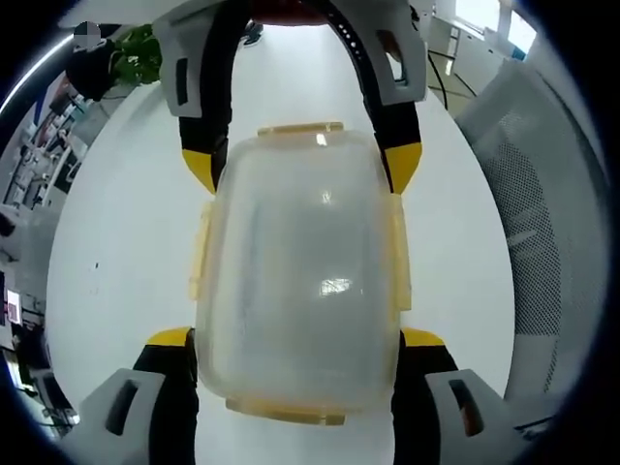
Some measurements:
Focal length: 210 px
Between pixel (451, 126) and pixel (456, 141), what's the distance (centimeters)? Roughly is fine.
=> My estimate is 3 cm.
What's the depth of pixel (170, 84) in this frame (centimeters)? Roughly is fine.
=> About 6 cm from the camera.
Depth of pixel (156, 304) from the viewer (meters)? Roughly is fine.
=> Looks like 0.18 m.
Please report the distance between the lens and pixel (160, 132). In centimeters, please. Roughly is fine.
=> Somewhere near 31 cm.
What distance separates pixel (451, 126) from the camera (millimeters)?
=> I'd estimate 207 mm.
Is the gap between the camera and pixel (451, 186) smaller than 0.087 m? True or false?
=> False
